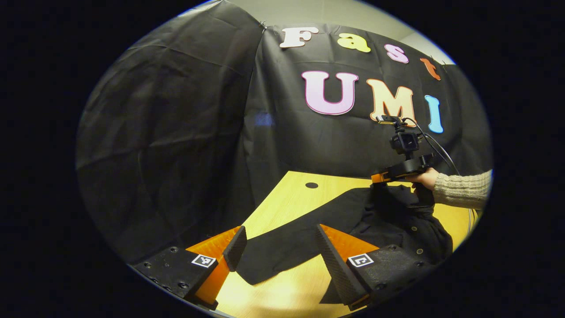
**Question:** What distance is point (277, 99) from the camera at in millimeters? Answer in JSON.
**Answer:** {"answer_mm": 751}

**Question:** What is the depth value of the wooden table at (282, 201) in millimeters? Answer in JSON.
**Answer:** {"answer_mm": 409}

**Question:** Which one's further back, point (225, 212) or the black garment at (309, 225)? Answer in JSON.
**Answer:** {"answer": "point (225, 212)"}

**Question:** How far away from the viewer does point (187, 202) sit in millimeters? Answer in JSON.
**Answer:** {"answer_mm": 414}

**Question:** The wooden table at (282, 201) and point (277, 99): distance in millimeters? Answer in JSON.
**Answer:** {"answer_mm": 651}

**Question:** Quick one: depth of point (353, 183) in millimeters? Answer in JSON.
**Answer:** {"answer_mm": 535}

